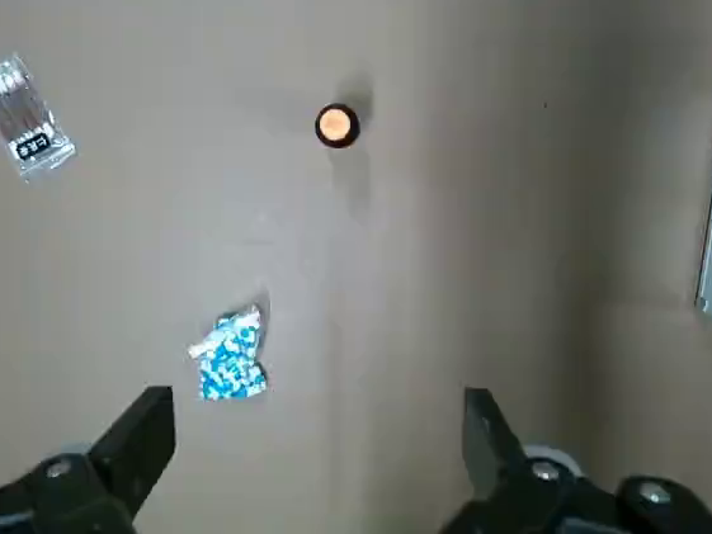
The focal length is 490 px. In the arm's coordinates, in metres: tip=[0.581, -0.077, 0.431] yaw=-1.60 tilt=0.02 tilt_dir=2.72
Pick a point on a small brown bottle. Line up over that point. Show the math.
Small brown bottle: at (336, 126)
Going straight down, the gripper lands at: (350, 224)
Offset right in the picture: about -0.010 m
Offset up in the picture: about 0.107 m
Picture right, in the arm's axes = (cos(yaw), sin(yaw)) = (cos(-1.60), sin(-1.60)) = (-0.029, -1.000)
Picture up, in the arm's axes = (-sin(yaw), cos(yaw)) = (1.000, -0.029)
Move = offset right * picture right + offset up * picture up = -0.010 * (-0.029, -1.000) + 0.107 * (1.000, -0.029) = (0.107, 0.007) m
New position = tip + move = (0.581, -0.077) + (0.107, 0.007) = (0.688, -0.070) m
Distance to move = sqrt(0.107^2 + 0.007^2) = 0.107 m
Lined up already (within 0.02 m)? 0.107 >= 0.02, so no
